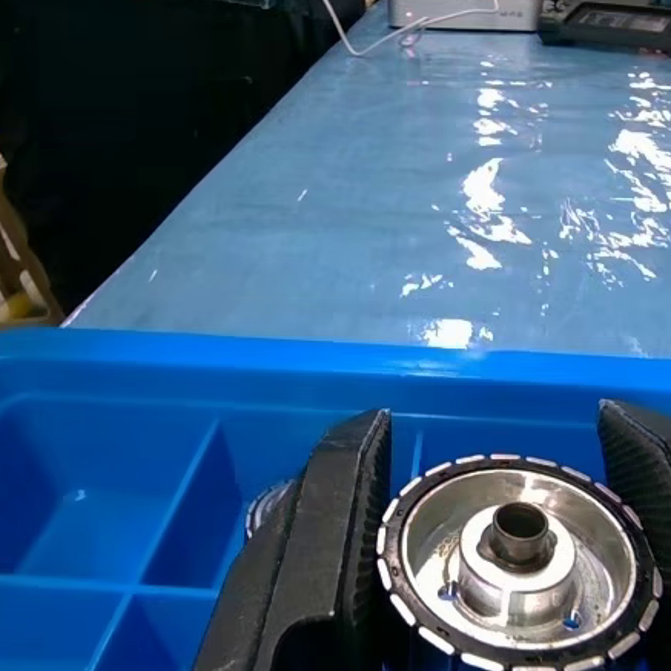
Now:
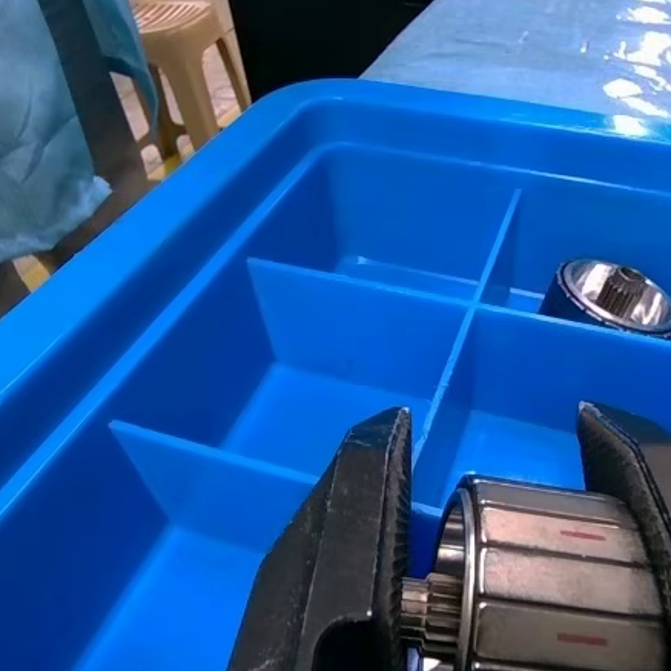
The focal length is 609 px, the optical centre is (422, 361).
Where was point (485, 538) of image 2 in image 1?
moved
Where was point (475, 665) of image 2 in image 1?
moved
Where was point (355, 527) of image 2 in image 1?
on the gripper
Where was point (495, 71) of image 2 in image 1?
[269, 236]
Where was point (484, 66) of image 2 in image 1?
[259, 232]
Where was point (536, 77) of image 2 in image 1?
[309, 238]
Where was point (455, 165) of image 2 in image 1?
[148, 404]
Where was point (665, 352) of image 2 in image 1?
hidden
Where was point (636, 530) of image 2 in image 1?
on the gripper
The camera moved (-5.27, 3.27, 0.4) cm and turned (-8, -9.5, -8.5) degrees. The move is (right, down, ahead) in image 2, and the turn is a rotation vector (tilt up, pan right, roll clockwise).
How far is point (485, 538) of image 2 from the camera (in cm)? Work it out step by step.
In image 1: it moved, so can't triangulate
Depth by eye: about 7.1 cm
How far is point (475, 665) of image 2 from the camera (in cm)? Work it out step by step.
In image 1: it moved, so can't triangulate
Depth by eye: about 6.5 cm
